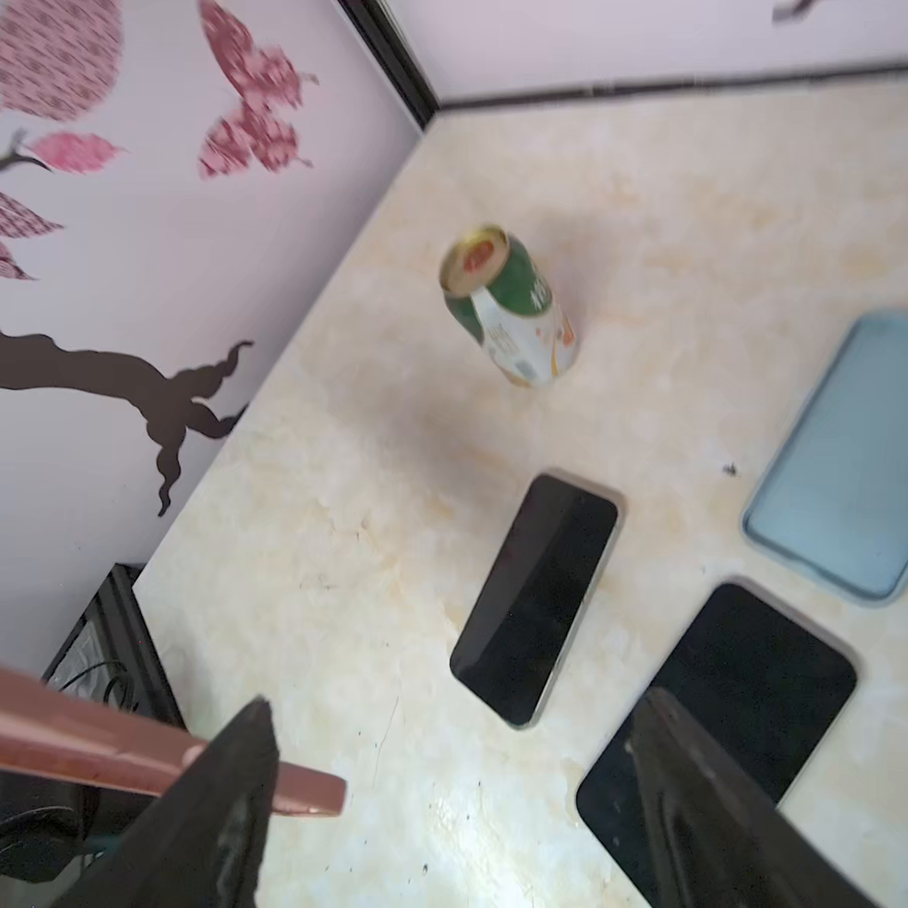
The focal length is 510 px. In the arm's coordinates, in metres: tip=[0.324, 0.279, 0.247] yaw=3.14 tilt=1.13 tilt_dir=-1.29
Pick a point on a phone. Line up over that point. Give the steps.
Phone: pixel (512, 641)
Going straight down, the gripper lands at: (695, 777)
Error right in the picture: about -0.095 m
Error up in the picture: about 0.072 m
Picture right, in the arm's axes = (cos(yaw), sin(yaw)) = (cos(3.14), sin(3.14)) = (-1.000, 0.002)
Picture up, in the arm's axes = (-sin(yaw), cos(yaw)) = (-0.002, -1.000)
Move = error right * picture right + error up * picture up = -0.095 * (-1.000, 0.002) + 0.072 * (-0.002, -1.000) = (0.095, -0.072) m
Goal = tip + move = (0.324, 0.279) + (0.095, -0.072) = (0.419, 0.207) m
Distance to move = sqrt(0.095^2 + (-0.072)^2) = 0.119 m
Already lined up (within 0.02 m)? 0.119 >= 0.02, so no
